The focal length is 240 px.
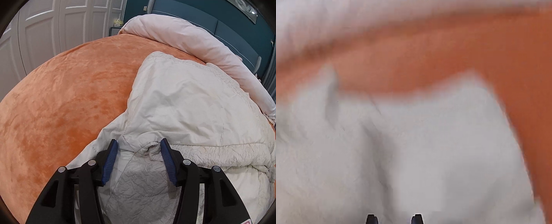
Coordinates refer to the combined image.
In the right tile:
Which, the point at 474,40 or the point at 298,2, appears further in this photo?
the point at 298,2

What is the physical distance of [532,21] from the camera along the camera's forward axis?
52.3 cm

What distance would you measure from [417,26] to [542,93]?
41.0 centimetres

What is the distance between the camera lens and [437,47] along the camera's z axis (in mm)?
463

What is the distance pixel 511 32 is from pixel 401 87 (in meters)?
0.289

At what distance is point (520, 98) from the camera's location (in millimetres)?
282

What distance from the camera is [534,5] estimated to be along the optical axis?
1.998 feet

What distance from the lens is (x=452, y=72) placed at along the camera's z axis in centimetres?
36.6

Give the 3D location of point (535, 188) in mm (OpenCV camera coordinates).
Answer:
(107, 61, 180)

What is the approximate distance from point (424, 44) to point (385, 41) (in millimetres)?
123

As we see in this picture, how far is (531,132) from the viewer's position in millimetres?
233

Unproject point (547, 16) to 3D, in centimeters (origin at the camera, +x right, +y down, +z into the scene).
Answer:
(36.7, -28.2, 54.8)

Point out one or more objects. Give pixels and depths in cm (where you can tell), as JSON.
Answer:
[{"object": "blurred off-white padded garment", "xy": [325, 187]}, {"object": "white duvet", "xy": [378, 9], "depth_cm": 57.5}]

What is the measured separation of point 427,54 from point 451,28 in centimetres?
15.6

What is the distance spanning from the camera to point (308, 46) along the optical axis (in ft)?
2.004

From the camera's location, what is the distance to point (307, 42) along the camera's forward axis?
1.978ft

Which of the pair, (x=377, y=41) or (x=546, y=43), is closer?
(x=546, y=43)

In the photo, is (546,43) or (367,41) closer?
(546,43)
